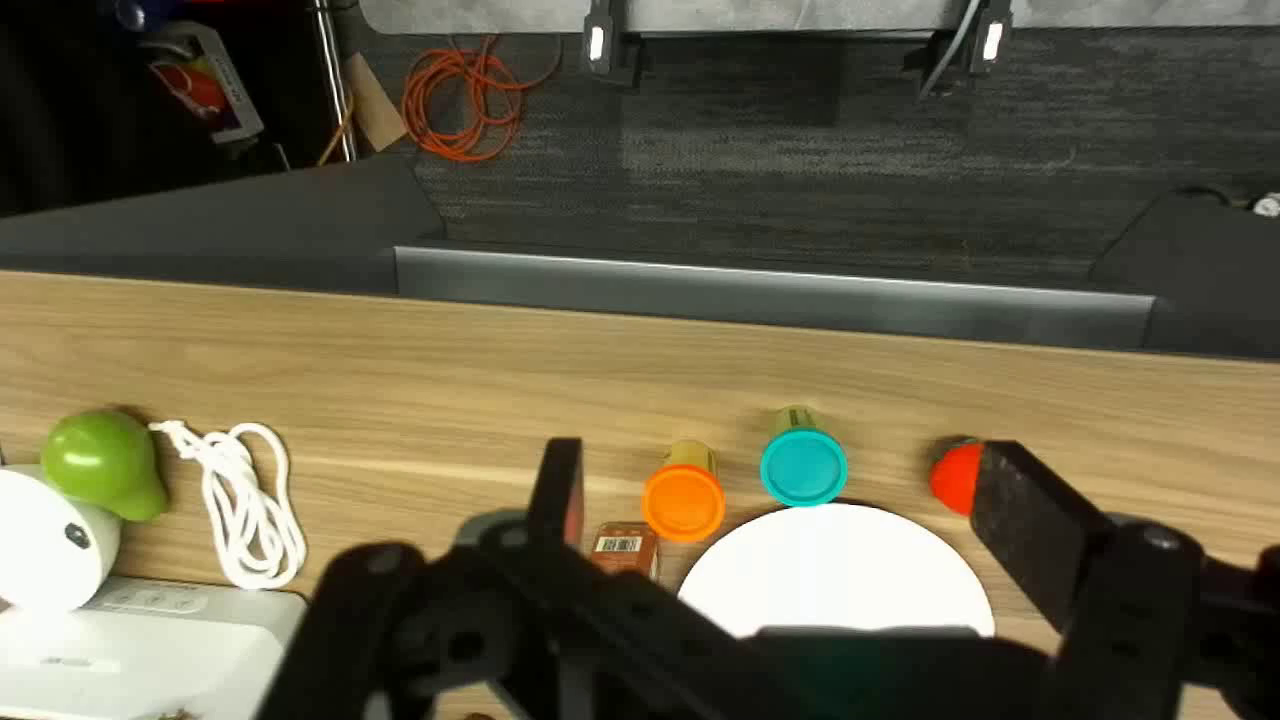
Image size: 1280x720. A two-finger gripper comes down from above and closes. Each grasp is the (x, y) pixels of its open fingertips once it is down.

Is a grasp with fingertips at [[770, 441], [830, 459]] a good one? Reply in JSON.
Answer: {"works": false, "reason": "too_narrow"}

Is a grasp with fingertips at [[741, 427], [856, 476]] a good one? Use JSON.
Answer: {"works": true}

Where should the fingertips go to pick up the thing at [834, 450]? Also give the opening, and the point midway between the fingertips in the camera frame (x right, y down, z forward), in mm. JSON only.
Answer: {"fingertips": [[744, 454], [857, 441]], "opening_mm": 70, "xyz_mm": [98, 53, 460]}

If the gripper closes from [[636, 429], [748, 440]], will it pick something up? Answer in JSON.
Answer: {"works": false, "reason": "slips"}

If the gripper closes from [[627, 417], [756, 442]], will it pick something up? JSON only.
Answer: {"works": false, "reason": "slips"}

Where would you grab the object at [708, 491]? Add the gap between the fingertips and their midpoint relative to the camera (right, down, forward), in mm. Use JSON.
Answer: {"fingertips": [[634, 472], [741, 492]], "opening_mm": 71, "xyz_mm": [29, 78, 481]}

